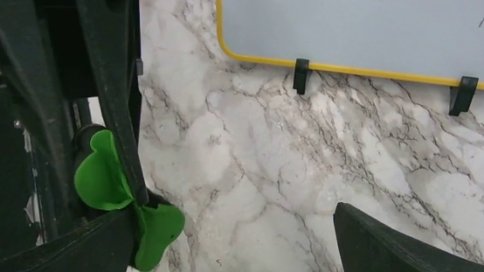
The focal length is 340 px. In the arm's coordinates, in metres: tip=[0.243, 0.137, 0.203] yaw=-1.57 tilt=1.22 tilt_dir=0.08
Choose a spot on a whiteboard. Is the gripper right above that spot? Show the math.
Whiteboard: pixel (432, 19)
Spot straight below the gripper: (285, 254)
Error right in the picture ≈ 0.146 m
Error up in the picture ≈ 0.188 m
Picture right, in the arm's axes = (cos(yaw), sin(yaw)) = (cos(-1.57), sin(-1.57)) = (0.001, -1.000)
Picture up, in the arm's axes = (-sin(yaw), cos(yaw)) = (1.000, 0.001)
Move = error right · picture right + error up · picture up = 0.146 · (0.001, -1.000) + 0.188 · (1.000, 0.001) = (0.188, -0.146) m
Target = tip + move = (0.243, 0.137) + (0.188, -0.146) = (0.431, -0.009) m
Length of the move = √(0.188² + (-0.146)²) = 0.238 m
Lined up (within 0.02 m)? 0.238 ≥ 0.02, so no
